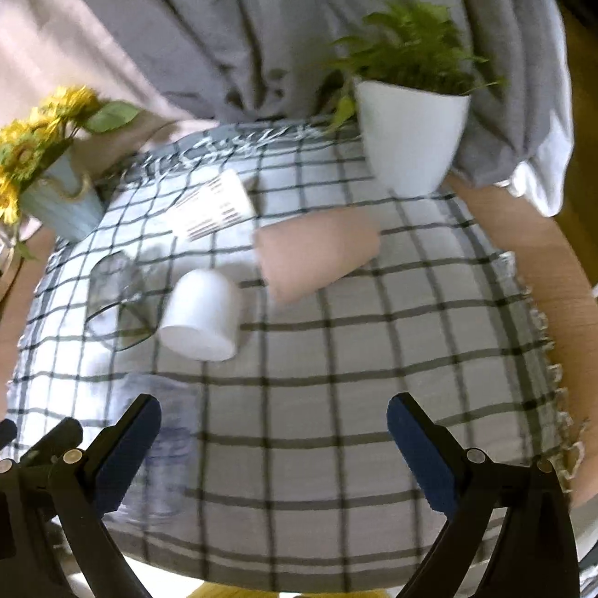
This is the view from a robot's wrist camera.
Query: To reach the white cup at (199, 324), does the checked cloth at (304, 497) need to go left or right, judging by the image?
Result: Left
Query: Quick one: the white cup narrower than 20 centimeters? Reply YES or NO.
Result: YES
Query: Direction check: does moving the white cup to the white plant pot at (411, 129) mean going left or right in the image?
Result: Right
